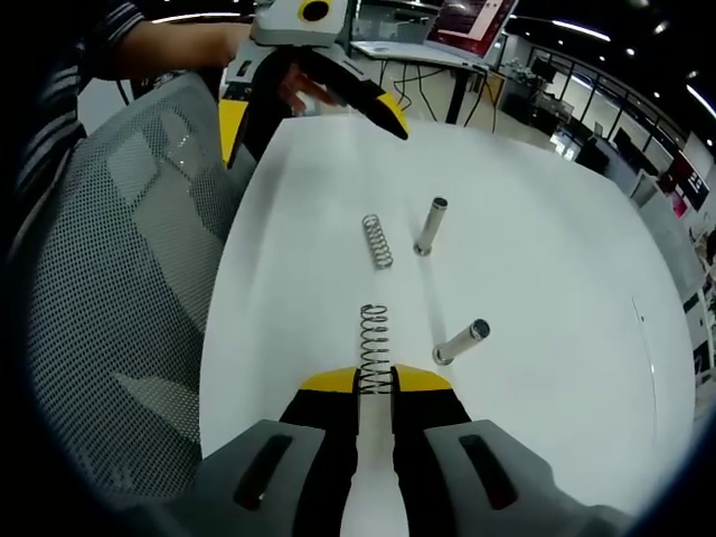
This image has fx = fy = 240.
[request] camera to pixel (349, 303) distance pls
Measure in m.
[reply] In camera coordinates, pixel (349, 303) has a depth of 0.181 meters.
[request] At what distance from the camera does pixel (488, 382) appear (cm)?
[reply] In this image, the depth of pixel (488, 382) is roughly 14.8 centimeters.
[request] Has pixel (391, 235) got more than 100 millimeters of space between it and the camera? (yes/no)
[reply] Yes.
